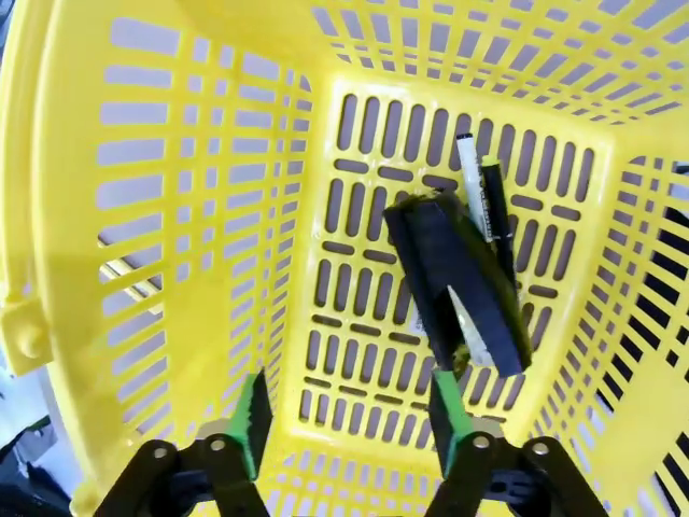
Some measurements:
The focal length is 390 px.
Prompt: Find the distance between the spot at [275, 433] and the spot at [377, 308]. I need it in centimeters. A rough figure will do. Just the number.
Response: 14

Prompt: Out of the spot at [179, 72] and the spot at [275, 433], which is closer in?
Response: spot at [179, 72]

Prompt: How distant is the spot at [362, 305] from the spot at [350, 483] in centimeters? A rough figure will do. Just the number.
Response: 14

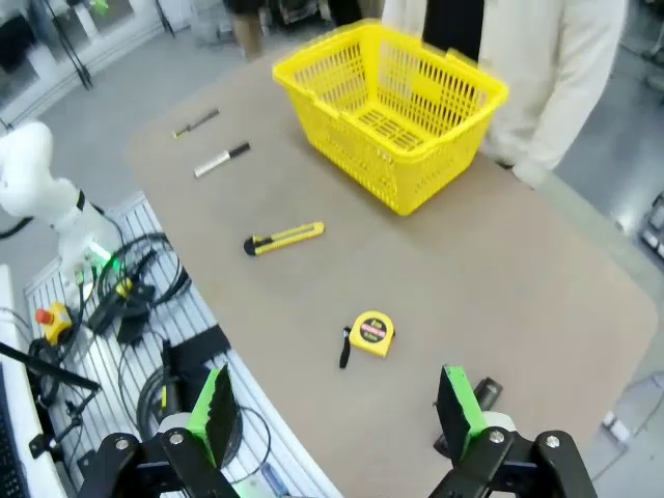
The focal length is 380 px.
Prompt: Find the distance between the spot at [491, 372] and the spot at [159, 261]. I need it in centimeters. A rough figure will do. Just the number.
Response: 76

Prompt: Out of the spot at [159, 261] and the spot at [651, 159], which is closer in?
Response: spot at [159, 261]

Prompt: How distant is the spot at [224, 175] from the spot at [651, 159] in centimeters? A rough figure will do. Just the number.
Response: 265

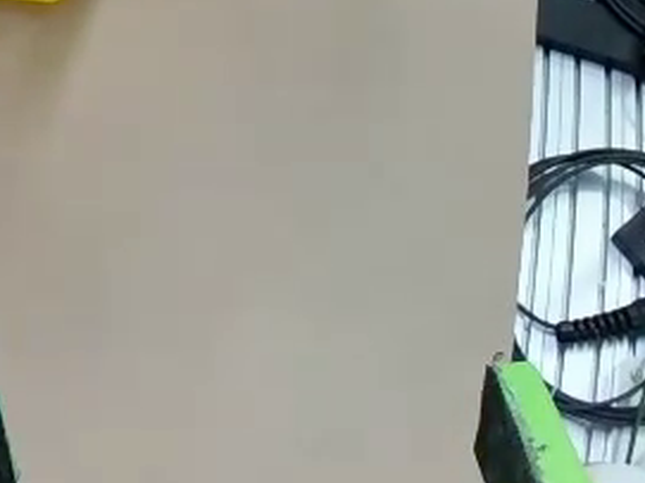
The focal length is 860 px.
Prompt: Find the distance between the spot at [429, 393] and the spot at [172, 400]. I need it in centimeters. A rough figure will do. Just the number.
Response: 15

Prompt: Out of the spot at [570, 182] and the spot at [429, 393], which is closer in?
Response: spot at [429, 393]

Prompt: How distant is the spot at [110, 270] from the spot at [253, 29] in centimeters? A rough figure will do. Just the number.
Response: 20

